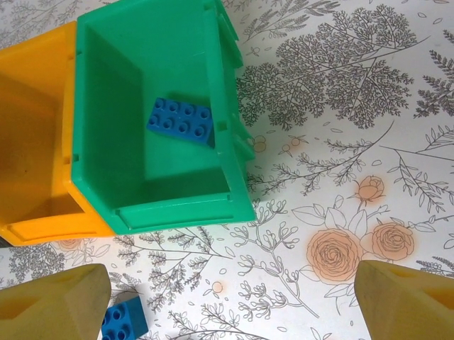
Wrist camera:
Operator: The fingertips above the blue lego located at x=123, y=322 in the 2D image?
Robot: Yes.
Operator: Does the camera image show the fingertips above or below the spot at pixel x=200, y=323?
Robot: In the camera image, the fingertips are above the spot at pixel x=200, y=323.
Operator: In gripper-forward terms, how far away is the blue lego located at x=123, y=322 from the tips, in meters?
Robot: About 0.085 m along the axis.
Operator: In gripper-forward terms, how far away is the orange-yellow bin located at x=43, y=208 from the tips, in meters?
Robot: About 0.177 m along the axis.
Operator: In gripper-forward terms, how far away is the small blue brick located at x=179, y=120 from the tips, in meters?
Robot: About 0.170 m along the axis.
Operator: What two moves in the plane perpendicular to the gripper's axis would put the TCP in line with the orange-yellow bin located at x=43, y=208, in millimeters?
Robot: To center the orange-yellow bin located at x=43, y=208 on the tool axis, the gripper moves 196 mm left and 88 mm down.
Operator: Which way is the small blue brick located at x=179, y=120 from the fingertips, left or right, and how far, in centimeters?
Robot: My estimate is 4.4 cm left.
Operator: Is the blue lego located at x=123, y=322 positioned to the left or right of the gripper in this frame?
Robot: Left, I think.
